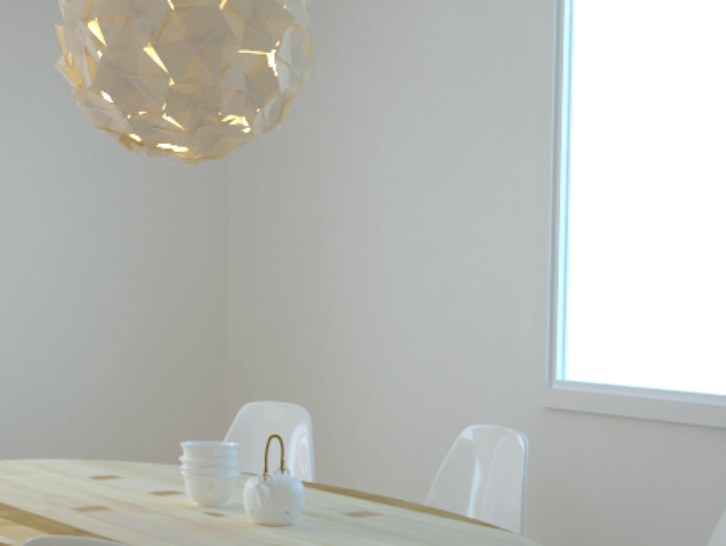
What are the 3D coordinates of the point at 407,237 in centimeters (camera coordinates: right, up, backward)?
(16, 14, -539)

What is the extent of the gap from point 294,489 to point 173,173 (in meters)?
3.03

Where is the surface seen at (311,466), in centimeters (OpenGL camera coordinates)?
(-17, -62, -453)

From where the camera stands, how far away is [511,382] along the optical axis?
16.3 ft

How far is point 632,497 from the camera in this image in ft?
15.0

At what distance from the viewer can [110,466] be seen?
423cm

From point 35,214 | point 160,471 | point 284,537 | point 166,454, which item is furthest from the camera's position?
point 166,454

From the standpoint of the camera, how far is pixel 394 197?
17.9 ft

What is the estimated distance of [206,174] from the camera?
6.23 metres

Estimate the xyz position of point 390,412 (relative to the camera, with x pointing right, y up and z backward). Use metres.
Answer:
(0.10, -0.54, -5.45)

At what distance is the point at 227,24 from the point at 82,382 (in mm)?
2990

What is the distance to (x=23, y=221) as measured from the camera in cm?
565

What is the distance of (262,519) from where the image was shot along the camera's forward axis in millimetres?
3312

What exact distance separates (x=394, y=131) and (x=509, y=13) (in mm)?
695

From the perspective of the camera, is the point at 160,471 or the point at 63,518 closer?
the point at 63,518

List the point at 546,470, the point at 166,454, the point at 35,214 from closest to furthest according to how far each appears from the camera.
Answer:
the point at 546,470, the point at 35,214, the point at 166,454

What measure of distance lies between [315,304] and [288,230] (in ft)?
1.19

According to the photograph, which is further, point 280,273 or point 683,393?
point 280,273

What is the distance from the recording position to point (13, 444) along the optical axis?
18.5ft

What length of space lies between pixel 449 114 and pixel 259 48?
2098 mm

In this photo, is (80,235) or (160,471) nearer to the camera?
(160,471)

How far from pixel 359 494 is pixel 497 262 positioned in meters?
1.42

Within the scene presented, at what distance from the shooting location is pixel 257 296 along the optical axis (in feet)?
20.1
